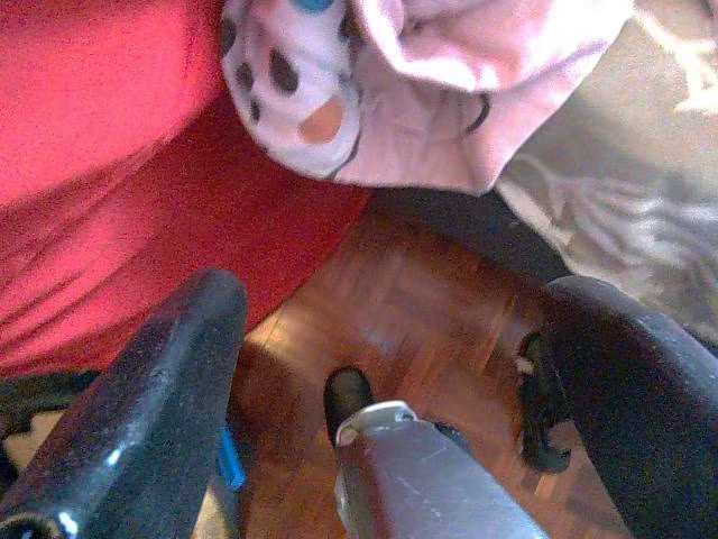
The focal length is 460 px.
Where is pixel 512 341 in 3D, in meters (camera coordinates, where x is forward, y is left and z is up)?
(0.669, -0.226, -0.106)

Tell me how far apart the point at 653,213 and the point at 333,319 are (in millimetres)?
427

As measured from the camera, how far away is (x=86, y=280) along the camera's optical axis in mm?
256

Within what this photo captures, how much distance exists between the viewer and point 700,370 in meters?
0.064

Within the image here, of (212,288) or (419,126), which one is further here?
(419,126)

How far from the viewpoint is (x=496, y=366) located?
26.13 inches

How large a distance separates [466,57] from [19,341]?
0.943ft

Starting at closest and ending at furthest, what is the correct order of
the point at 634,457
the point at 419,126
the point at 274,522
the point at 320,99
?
the point at 634,457, the point at 320,99, the point at 419,126, the point at 274,522

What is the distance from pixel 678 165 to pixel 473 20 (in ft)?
0.556

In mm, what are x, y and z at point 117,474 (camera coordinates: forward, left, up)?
(53, 29, -24)

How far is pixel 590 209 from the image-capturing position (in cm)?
35.7

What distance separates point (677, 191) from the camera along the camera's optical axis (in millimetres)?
296

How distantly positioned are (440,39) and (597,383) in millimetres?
186

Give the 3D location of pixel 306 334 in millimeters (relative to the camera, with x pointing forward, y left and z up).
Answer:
(645, 77, -91)

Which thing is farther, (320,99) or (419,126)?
(419,126)

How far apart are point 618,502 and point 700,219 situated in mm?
311

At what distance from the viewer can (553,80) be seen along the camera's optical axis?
246mm

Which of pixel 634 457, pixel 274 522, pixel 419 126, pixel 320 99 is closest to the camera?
pixel 634 457

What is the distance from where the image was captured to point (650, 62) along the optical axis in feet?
0.815

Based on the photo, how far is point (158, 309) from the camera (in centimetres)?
7.8

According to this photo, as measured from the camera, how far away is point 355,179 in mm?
295

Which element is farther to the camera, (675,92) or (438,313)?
(438,313)

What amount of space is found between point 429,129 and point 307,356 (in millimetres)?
435
